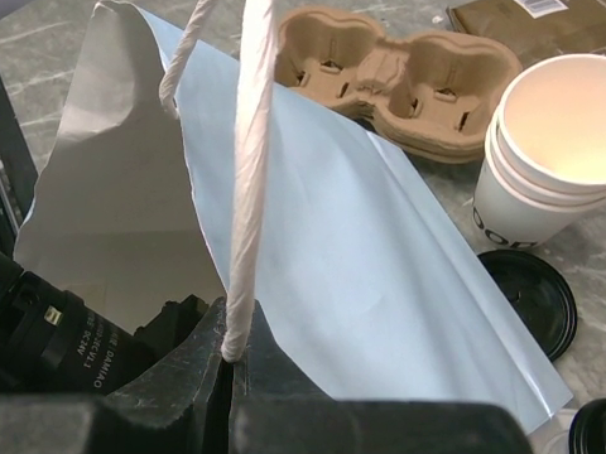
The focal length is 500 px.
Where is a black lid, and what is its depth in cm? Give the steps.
Pixel: (533, 288)
Endpoints: (508, 250), (571, 340)
Size in the image = sqrt((571 - 508)^2 + (340 - 250)^2) = 110 px
Physical size: about 7.8 cm
Distance = focal length * physical size / size in the image = 500 * 7.8 / 110 = 35.5 cm
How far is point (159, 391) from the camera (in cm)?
8.0
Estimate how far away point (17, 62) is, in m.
0.58
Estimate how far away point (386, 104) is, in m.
0.40
